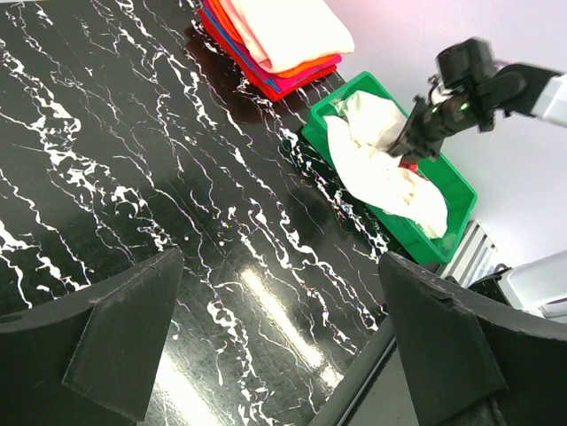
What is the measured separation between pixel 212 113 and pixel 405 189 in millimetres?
367

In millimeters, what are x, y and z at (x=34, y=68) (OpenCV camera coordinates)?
(-331, -195, 453)

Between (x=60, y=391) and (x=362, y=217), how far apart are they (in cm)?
60.2

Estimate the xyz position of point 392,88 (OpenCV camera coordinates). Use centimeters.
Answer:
(24.9, -29.7, 80.0)

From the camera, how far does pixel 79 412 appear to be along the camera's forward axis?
0.255ft

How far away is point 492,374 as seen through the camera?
71mm

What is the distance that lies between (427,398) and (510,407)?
3.9 cm

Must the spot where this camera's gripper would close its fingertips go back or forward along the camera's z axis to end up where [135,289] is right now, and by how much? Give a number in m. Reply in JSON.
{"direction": "back", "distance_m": 0.045}

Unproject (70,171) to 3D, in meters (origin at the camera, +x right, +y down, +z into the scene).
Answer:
(-0.264, -0.055, 0.422)

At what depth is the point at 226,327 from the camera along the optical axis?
1.436ft

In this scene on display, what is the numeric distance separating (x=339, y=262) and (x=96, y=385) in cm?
50.8

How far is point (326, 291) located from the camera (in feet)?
1.755

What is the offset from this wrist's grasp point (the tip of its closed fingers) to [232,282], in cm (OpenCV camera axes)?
(-6.9, 7.0, 31.8)

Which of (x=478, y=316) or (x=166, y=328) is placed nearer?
(x=478, y=316)

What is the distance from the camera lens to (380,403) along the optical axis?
498 mm

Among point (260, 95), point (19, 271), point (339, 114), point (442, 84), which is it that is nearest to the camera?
point (19, 271)

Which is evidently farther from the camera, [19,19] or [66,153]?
[19,19]

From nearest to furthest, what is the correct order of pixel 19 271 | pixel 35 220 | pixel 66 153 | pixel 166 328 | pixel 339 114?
pixel 166 328
pixel 19 271
pixel 35 220
pixel 66 153
pixel 339 114

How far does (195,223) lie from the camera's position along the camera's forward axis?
18.70 inches

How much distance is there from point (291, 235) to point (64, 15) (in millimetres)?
471

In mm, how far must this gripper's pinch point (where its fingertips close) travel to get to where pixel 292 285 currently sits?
371

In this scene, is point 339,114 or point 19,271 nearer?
point 19,271

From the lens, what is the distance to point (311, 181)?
614 millimetres

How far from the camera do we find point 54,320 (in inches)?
2.81

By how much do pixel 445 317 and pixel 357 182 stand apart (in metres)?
0.532

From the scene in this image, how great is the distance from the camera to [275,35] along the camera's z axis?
22.44 inches

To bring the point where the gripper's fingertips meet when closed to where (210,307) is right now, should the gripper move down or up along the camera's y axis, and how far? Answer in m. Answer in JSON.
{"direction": "down", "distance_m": 0.097}
